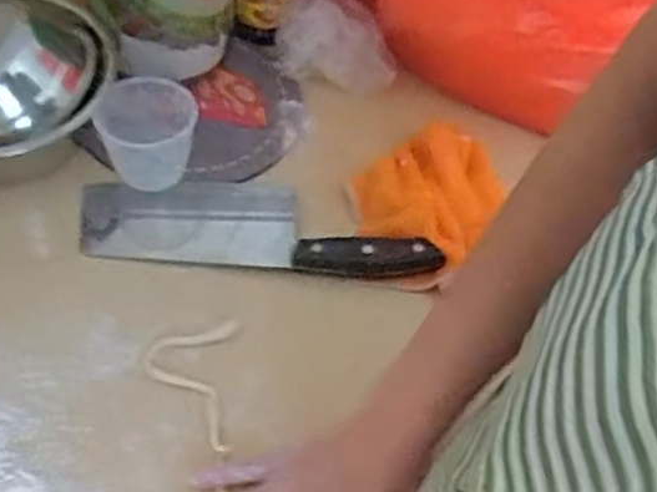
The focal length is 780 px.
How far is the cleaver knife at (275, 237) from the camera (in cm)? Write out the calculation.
Opposite edges: (79, 214), (434, 244)
Physical size across the line of sight ≈ 27.4 cm
Size in the image = √((434 − 79)² + (244 − 214)²) = 356 px
Depth = focal length × physical size ÷ size in the image = 780 × 27.4 ÷ 356 = 60.0 cm
